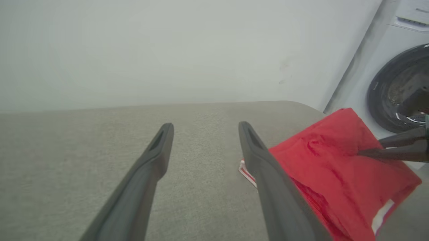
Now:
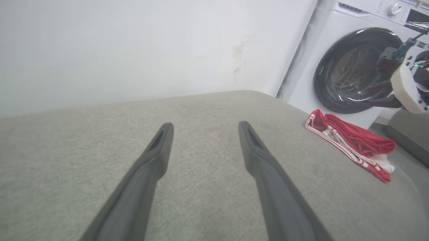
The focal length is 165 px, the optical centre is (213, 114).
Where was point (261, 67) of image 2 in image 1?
[308, 79]
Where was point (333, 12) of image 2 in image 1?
[390, 27]
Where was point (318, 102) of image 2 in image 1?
[371, 118]
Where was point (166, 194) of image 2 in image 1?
[224, 157]
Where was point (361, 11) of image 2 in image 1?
[426, 25]
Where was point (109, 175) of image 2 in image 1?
[192, 142]
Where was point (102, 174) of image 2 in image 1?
[189, 141]
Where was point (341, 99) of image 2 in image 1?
[398, 117]
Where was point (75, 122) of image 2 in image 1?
[168, 112]
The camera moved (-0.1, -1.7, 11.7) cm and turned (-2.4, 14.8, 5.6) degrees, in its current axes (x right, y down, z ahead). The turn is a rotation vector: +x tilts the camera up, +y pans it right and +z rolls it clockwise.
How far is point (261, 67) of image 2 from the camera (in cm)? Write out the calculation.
Match in image 1: (308, 79)
Lens distortion: small
Without the rotation = (308, 79) rotated by (2.4, -14.8, -5.6) degrees = (255, 69)
Shift in x = 255 − 261 = -6 px, too small to triangulate
Estimated depth ≈ 89.3 cm
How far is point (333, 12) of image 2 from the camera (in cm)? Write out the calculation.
Match in image 1: (390, 27)
Lens distortion: too large to triangulate
Estimated depth ≈ 85.4 cm
